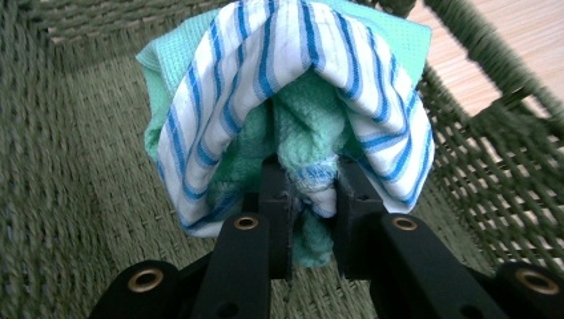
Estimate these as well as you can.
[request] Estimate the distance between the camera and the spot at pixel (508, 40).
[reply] 12 in.
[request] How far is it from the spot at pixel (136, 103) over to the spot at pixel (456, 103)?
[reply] Looks like 10 in.
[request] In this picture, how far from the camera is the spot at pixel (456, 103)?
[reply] That's 7 in.
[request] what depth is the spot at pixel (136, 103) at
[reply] About 10 in.
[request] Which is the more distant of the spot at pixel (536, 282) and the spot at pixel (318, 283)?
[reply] I think the spot at pixel (318, 283).
